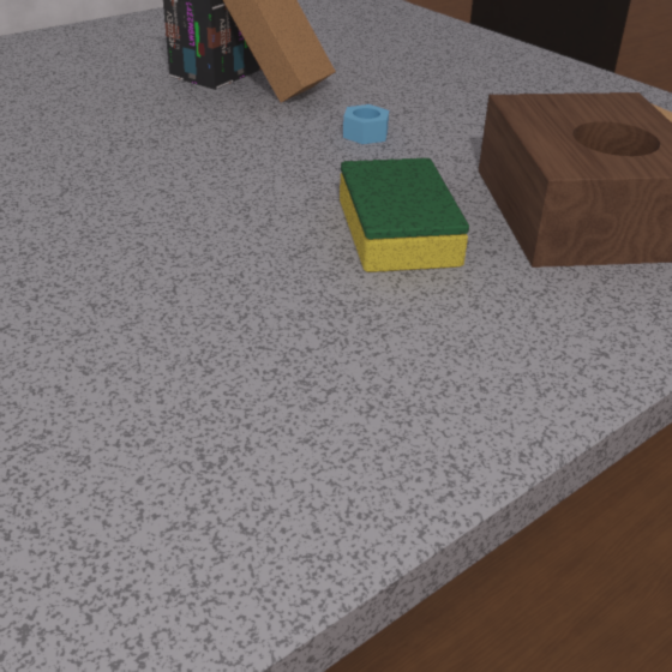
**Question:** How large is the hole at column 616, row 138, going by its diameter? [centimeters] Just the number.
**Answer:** 5

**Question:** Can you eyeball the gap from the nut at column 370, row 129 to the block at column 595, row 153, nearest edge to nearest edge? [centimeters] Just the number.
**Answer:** 8

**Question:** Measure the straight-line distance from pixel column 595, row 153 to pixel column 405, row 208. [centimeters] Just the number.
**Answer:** 12

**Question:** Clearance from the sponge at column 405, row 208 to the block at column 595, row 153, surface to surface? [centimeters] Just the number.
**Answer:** 4

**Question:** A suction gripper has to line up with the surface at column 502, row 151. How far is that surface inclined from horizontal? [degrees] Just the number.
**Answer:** 90

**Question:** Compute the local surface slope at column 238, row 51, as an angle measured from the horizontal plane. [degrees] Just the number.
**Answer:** 90

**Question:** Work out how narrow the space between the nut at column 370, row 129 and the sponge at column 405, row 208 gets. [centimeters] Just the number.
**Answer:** 9

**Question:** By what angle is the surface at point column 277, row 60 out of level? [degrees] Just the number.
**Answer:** 90

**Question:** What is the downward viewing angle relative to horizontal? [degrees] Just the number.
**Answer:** 36

